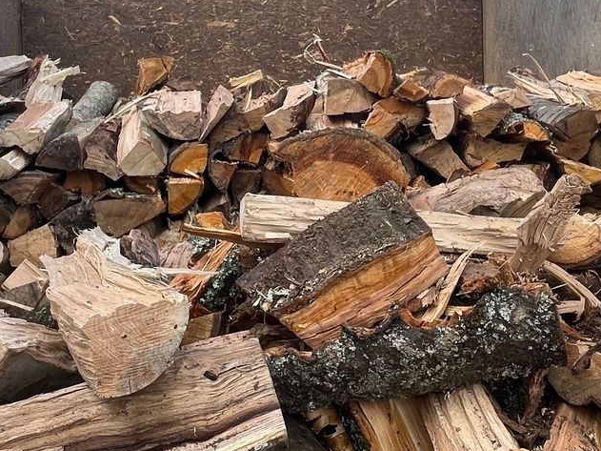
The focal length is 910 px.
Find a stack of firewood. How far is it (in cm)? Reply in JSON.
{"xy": [222, 156], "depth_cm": 245.1}
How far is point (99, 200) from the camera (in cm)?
237.2
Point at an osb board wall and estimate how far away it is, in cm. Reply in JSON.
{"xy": [252, 6], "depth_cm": 392.3}
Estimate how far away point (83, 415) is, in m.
1.298
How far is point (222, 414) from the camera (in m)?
1.282
